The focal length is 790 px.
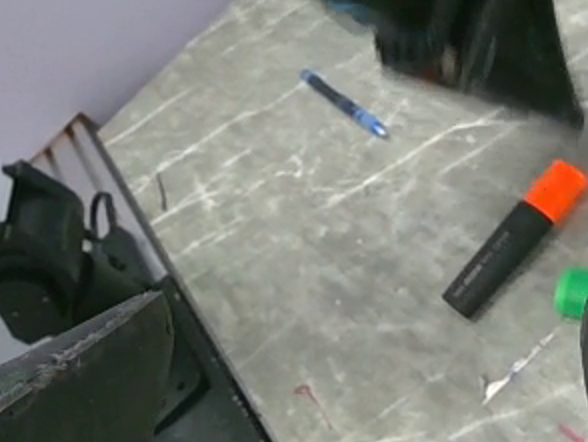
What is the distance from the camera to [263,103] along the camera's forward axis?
26.07 inches

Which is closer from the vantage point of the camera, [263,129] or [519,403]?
[519,403]

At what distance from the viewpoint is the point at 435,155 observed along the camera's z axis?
51.9 cm

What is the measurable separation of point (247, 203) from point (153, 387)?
464 millimetres

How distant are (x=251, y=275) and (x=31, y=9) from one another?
0.358 metres

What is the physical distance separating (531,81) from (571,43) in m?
0.158

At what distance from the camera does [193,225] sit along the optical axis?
2.066 ft

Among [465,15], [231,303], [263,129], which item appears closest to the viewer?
[465,15]

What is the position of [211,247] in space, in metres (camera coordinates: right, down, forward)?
(-0.061, 0.019, 0.605)

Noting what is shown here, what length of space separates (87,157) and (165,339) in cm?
64.9

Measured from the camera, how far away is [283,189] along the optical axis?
0.591m

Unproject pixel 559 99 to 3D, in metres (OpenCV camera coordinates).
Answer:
(0.131, -0.060, 0.376)

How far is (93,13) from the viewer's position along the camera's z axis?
0.769 m

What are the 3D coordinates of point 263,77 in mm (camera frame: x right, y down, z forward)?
(-25, -123, 682)

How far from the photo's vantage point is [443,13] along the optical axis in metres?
0.343

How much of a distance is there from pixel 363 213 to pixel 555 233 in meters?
0.140

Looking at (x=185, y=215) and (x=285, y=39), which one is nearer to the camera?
(x=185, y=215)

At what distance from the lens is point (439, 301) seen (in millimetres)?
458

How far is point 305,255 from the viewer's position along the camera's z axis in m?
0.542

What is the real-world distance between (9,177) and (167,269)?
0.153m

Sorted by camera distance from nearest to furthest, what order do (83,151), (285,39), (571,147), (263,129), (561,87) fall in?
(561,87), (571,147), (263,129), (285,39), (83,151)

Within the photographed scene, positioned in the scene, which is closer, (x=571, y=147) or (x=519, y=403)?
(x=519, y=403)

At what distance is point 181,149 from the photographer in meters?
0.696
